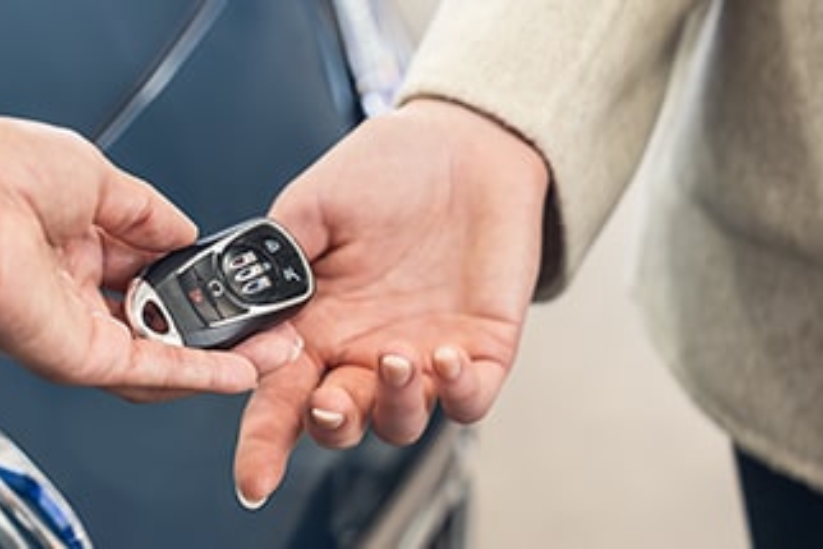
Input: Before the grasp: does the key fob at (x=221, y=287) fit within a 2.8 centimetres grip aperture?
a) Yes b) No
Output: b)
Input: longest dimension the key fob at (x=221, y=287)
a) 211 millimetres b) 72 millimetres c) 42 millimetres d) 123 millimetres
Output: b)
